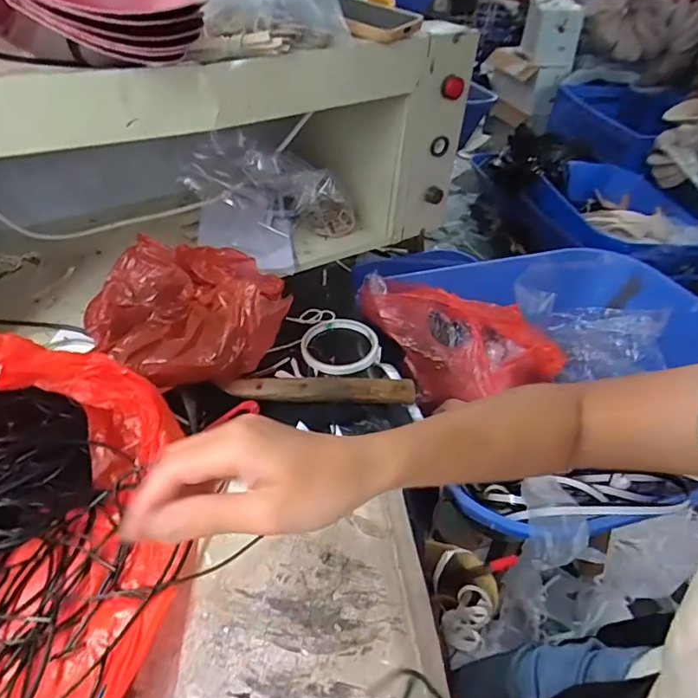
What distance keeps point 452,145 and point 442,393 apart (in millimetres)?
345

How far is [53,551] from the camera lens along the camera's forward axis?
13.91 inches

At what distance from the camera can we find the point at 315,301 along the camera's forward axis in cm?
65.6

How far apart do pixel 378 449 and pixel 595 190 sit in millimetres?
1930

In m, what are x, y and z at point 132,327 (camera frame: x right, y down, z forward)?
(-0.243, -0.024, 0.568)

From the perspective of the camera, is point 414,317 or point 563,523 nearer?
point 563,523

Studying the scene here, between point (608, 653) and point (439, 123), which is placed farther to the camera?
point (439, 123)

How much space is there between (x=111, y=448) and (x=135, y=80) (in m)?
0.327

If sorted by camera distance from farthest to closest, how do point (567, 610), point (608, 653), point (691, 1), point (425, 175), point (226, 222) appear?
point (691, 1), point (567, 610), point (425, 175), point (226, 222), point (608, 653)

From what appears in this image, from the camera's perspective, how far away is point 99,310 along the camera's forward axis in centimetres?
55.2

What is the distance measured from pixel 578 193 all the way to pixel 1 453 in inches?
76.76

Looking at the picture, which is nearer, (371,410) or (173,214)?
(371,410)

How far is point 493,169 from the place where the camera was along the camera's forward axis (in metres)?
2.220

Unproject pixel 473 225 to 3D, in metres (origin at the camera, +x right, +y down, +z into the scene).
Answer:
(0.537, -0.534, 2.210)

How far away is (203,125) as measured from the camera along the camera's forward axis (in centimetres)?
51.1

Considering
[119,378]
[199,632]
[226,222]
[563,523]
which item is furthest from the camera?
[226,222]

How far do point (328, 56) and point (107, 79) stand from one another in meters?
0.230

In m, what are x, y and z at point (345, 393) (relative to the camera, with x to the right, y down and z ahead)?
(-0.003, 0.044, 0.505)

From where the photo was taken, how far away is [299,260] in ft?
2.295

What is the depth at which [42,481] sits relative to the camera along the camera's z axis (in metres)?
0.362

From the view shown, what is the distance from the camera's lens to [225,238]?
2.228ft

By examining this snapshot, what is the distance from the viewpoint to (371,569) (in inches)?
14.29

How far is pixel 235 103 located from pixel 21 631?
1.548 ft
